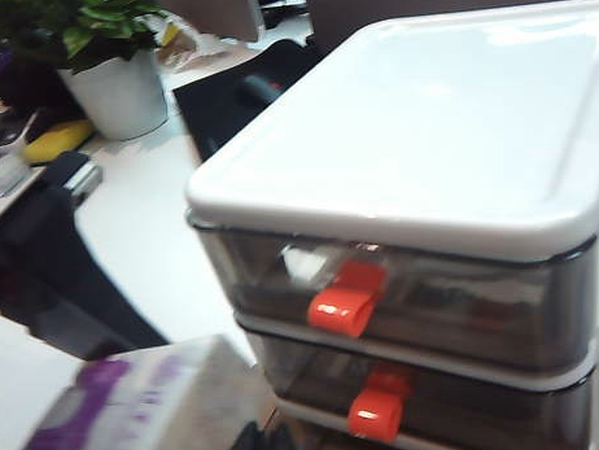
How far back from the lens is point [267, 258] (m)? approximately 0.190 metres
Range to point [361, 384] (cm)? approximately 21.1 centimetres
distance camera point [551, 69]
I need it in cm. approximately 20.4 centimetres
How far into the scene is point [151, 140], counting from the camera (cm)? approximately 95.5 centimetres
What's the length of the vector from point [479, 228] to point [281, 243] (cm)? approximately 6.3 centimetres
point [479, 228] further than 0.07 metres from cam yes
